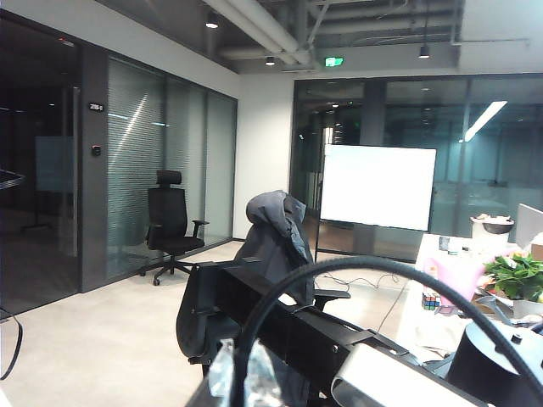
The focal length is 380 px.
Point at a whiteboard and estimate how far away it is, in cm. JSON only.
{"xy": [374, 186], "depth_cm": 296.2}
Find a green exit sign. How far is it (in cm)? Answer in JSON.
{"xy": [331, 61], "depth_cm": 450.3}
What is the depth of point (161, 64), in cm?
371.3
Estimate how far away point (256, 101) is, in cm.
493.4
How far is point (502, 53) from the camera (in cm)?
371.0
